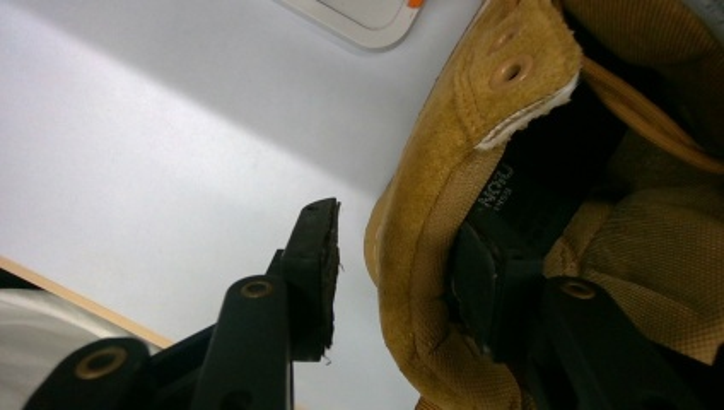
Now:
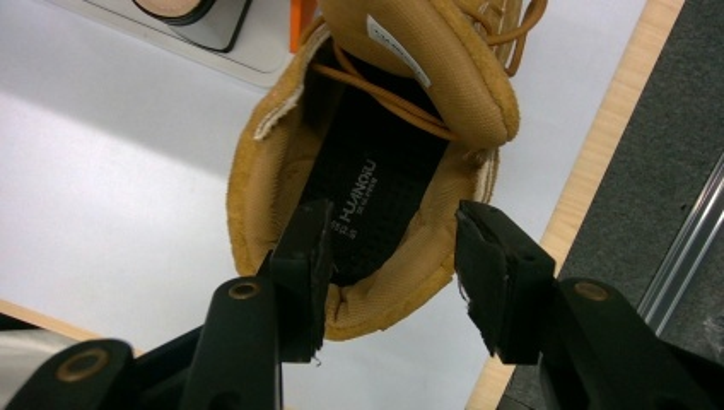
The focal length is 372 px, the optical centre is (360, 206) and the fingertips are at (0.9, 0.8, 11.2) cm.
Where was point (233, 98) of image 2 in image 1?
[321, 56]
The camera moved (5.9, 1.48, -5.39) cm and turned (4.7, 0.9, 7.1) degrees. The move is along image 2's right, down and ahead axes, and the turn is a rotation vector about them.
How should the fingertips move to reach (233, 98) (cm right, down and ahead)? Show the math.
Match in image 1: (321, 56)
Lens distortion: small
Corrected for the turn = (321, 56) rotated by (-4.7, -0.9, -7.1) degrees = (300, 96)
Disparity in x = 300 - 233 = 67 px
Pixels from centre = 300 - 360 = -60 px
Depth = (focal length * move right - pixels from centre * move ahead) / disparity = (372 * 5.9 - (-60) * (-5.39)) / 67 = (2194.8 - 323.4) / 67 = 1871.4 / 67 = 27.9 cm
Right of the camera = (x - centre x) * depth / focal length = (233 - 360) * 27.9 / 372 = -9.5 cm
Down from the camera = (y - centre y) * depth / focal length = (98 - 206) * 27.9 / 372 = -8.1 cm
From the fingertips = (right, down, depth) - fingertips = (-9.5, -8.1, 27.9) - (0.9, 0.8, 11.2) = (-10.4, -8.9, 16.7) cm
Between the fingers? no
